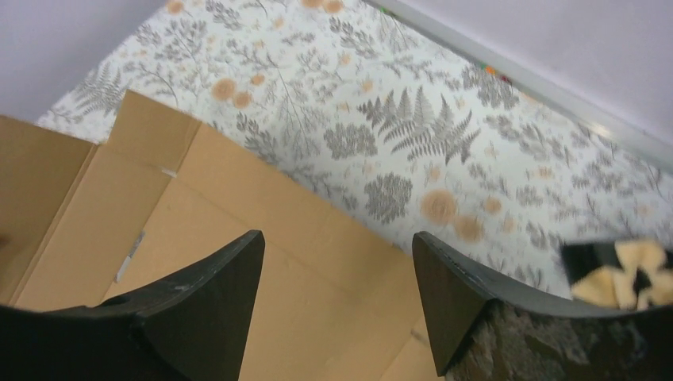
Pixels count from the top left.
From the viewpoint of this photo, the cardboard at (239, 207) is 0.299 m away.
From the viewpoint of this photo, the point at (125, 175) is 0.280 m away.
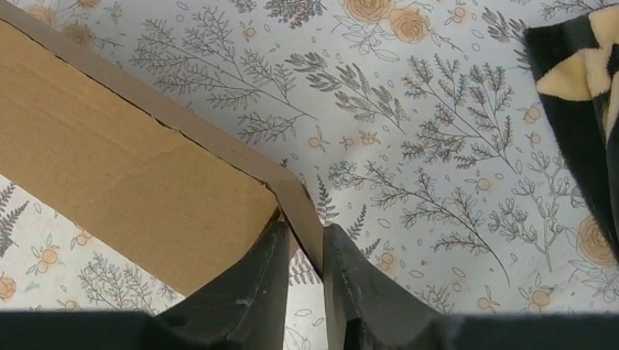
From the viewpoint of this photo, the box wall at (34, 126) is 0.200 m away.
From the viewpoint of this photo, the point at (262, 272) is 0.100 m away.
